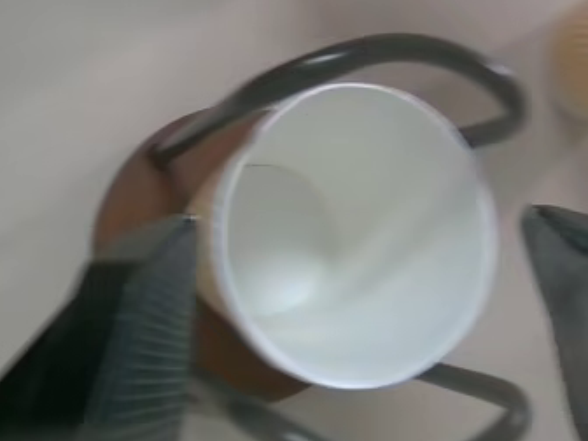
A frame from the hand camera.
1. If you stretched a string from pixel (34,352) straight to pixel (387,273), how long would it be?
6 inches
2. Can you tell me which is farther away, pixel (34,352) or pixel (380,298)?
pixel (380,298)
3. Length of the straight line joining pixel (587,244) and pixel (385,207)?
6 inches
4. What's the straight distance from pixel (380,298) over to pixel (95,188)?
4 inches
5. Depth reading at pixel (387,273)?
9 inches
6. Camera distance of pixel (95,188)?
9 inches
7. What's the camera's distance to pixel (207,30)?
10 inches
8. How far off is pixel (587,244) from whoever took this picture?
3 inches
